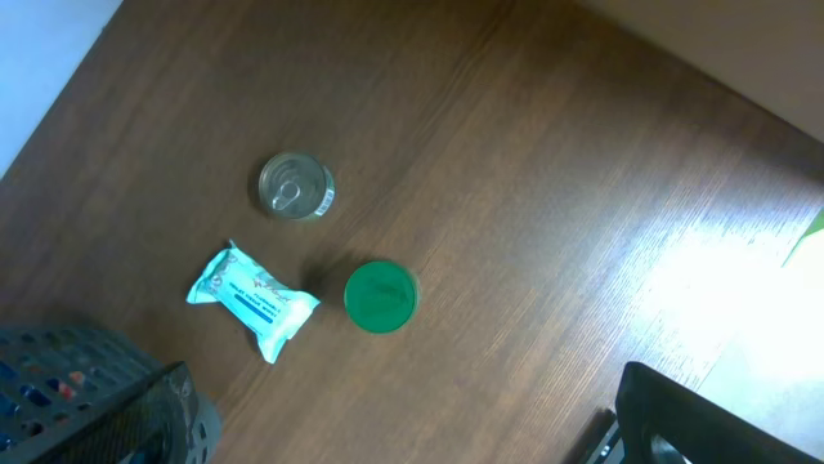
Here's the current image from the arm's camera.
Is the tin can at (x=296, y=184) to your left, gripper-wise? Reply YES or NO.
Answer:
YES
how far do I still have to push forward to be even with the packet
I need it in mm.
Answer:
290
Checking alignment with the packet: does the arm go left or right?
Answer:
left
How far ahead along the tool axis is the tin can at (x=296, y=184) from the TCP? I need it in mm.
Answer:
355
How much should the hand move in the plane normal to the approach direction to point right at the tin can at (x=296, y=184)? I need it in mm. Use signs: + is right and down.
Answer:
(-122, 69)
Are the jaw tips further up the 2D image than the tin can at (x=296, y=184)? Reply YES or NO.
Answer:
NO
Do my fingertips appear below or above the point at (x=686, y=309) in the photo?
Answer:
below
